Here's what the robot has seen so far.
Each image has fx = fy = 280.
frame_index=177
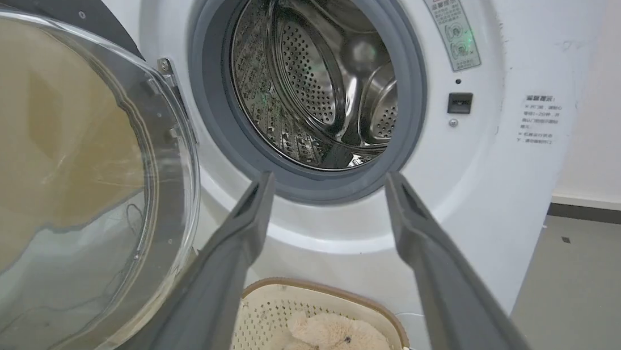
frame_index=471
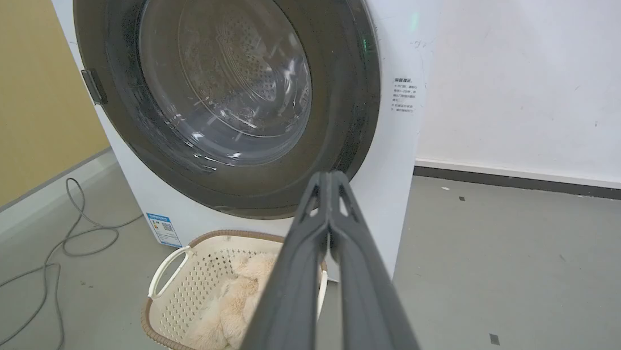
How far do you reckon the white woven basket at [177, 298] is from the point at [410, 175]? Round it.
~50 cm

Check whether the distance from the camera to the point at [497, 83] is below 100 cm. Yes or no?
yes

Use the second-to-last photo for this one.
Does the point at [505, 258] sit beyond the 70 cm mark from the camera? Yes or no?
no

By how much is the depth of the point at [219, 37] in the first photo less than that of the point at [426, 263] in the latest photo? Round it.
31 cm

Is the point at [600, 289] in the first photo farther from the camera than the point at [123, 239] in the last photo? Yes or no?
no

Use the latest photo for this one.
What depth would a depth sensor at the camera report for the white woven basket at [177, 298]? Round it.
~56 cm

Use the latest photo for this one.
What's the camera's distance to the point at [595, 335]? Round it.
~52 cm

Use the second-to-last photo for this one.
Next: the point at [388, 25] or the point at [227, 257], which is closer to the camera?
the point at [227, 257]

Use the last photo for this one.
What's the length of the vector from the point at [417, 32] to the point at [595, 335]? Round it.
~71 cm

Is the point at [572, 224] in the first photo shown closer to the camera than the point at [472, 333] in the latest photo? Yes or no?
no

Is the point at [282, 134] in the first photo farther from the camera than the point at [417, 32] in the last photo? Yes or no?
yes

